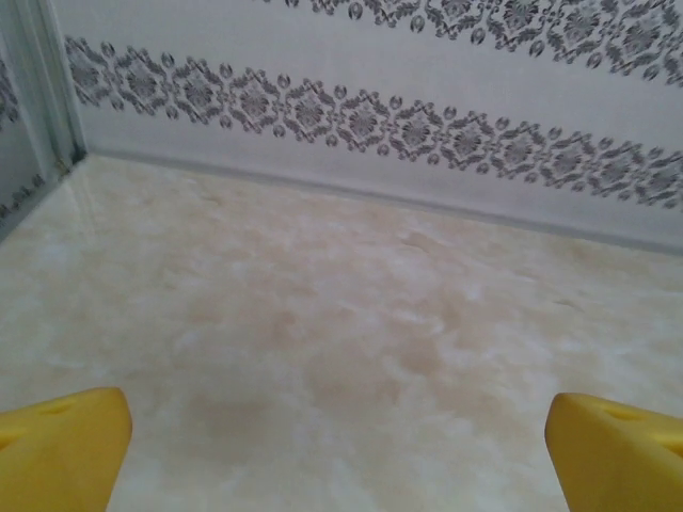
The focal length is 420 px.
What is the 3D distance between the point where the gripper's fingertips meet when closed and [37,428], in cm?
5.7

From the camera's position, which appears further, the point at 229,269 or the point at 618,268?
the point at 618,268

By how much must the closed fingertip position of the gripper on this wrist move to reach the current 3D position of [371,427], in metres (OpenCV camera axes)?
(0.024, 0.078, 0.187)

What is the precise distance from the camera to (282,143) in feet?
1.572

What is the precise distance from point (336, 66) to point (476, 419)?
34.7 cm

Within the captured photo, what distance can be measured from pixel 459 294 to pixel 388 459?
0.174 m

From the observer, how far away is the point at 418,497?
0.829 ft

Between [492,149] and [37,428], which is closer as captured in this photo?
[37,428]

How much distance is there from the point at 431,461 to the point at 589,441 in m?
0.213

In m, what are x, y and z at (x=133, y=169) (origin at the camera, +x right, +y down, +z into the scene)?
(-0.215, -0.097, 0.448)

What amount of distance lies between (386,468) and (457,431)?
0.195ft

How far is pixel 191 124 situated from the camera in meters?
0.469

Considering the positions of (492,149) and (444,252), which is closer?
(444,252)

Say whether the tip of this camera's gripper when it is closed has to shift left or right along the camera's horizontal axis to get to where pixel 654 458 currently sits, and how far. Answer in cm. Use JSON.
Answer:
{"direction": "right", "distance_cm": 4.9}

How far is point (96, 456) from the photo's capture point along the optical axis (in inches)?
3.29

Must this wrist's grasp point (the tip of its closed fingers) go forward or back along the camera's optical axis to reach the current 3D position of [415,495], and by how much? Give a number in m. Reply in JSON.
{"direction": "forward", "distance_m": 0.159}

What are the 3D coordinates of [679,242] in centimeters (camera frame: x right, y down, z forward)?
(43.8, -2.2, 52.7)

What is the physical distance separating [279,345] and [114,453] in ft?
0.748

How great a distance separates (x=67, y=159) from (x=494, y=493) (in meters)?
0.515

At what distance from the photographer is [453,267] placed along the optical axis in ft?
1.367

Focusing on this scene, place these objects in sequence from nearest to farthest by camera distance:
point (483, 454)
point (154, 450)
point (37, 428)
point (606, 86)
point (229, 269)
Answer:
point (37, 428)
point (154, 450)
point (483, 454)
point (229, 269)
point (606, 86)

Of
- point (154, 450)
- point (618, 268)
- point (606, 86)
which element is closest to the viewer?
point (154, 450)

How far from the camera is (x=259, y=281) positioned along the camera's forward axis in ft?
1.185

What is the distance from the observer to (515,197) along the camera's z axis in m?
0.508

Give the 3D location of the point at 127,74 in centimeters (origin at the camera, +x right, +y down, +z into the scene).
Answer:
(-21.7, -19.5, 43.6)

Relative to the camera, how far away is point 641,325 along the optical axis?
1.304 feet

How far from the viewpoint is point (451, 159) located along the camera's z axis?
48.2 centimetres
